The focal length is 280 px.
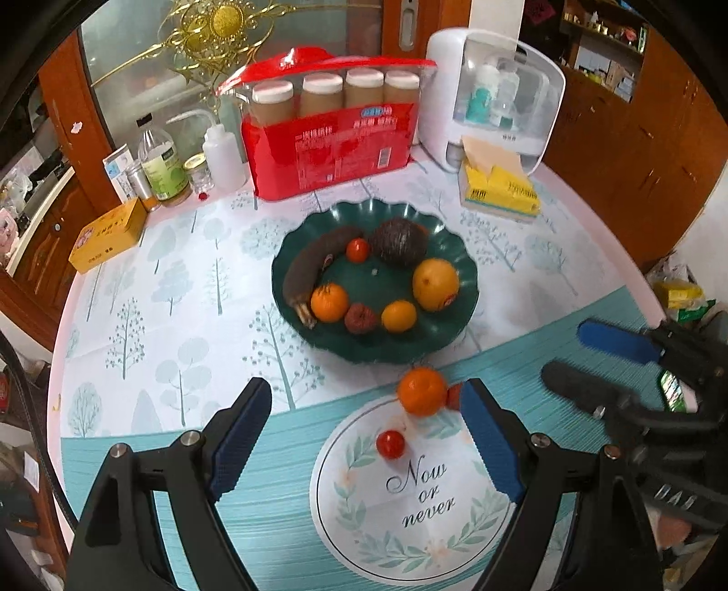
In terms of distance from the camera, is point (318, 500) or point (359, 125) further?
point (359, 125)

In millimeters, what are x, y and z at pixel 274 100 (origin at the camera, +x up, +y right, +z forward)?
(256, -108, 261)

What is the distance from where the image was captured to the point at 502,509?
0.643 feet

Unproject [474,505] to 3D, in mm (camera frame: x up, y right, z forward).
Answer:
(-188, 107, 202)

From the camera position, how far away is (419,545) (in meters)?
0.183

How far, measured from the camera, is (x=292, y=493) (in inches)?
8.24

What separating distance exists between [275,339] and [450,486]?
9.20 inches

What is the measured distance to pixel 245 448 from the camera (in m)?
0.082

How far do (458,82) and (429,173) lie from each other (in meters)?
0.189

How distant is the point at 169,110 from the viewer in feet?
1.151

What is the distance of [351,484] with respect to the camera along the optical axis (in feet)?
0.712

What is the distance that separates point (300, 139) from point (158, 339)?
1.058ft

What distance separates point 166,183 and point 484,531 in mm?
676

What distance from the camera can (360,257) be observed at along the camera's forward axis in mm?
324

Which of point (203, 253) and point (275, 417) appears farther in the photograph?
point (203, 253)

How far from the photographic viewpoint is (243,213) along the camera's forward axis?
0.403 metres

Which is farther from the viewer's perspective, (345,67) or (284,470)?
(345,67)

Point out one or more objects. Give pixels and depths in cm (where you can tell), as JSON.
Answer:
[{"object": "cherry tomato", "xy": [390, 444], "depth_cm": 21.7}, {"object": "tangerine", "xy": [422, 392], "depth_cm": 23.1}, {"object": "dark green scalloped plate", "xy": [434, 330], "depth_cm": 28.8}, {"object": "white dispenser box", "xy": [491, 100], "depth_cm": 38.8}, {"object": "yellow tin", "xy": [109, 234]}, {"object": "yellow tissue pack", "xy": [500, 189], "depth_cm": 37.1}]
